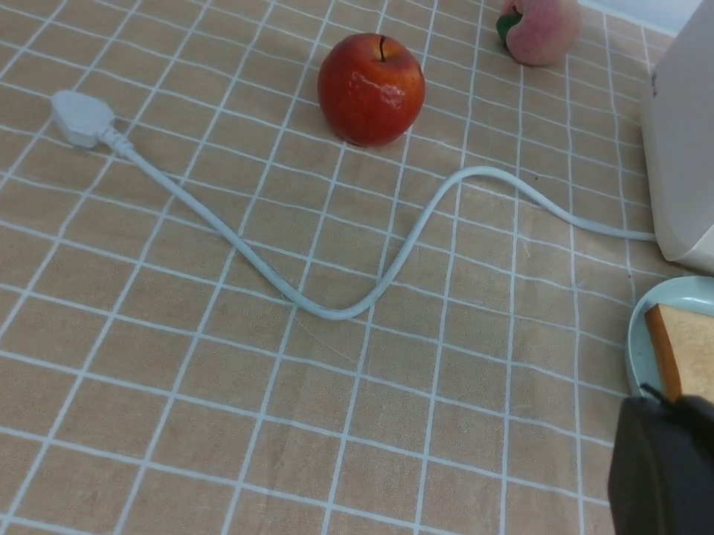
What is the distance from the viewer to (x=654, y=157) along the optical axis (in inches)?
22.22

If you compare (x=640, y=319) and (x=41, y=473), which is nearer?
(x=41, y=473)

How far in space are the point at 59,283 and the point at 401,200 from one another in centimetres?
24.1

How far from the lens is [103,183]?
451 mm

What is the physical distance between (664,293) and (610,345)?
2.40 inches

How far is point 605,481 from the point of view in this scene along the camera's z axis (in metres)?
0.41

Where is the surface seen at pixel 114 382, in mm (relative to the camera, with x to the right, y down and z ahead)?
(-130, 62, 373)

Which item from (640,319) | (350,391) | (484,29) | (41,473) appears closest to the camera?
(41,473)

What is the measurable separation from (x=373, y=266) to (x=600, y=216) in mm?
222

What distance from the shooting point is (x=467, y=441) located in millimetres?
406

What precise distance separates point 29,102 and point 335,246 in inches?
8.95

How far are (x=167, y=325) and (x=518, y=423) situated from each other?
0.22m

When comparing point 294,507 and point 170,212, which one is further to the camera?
point 170,212

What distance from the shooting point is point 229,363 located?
39.6 centimetres

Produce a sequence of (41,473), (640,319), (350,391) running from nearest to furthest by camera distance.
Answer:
1. (41,473)
2. (350,391)
3. (640,319)

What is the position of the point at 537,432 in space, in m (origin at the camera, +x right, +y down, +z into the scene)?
(0.115, 0.105, 0.421)

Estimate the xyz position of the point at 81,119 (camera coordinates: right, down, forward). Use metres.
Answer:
(-0.176, -0.095, 0.449)

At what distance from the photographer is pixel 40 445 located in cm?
34.6

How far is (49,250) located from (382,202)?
22.4 centimetres

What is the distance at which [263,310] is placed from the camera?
1.388ft

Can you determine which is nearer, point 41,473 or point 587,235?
point 41,473

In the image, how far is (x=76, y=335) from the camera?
0.38 meters

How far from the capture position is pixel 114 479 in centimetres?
34.4
